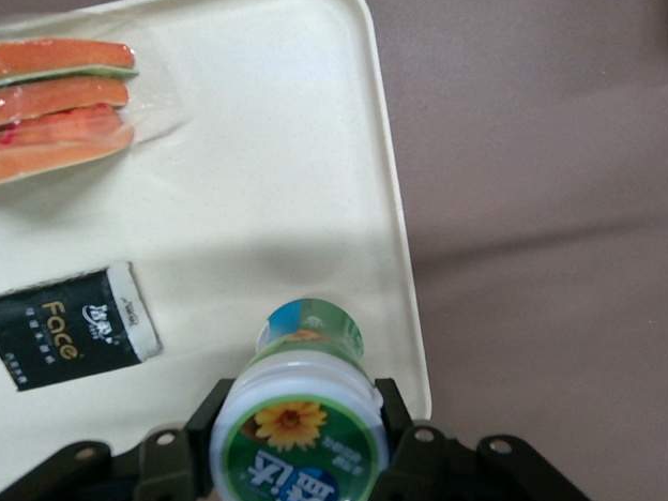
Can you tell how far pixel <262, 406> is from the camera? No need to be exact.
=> 114 mm
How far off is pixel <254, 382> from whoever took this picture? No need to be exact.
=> 119 mm
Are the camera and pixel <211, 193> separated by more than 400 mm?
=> Nope
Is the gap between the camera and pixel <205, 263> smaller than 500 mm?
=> Yep
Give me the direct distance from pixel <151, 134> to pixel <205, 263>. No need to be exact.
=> 74 mm
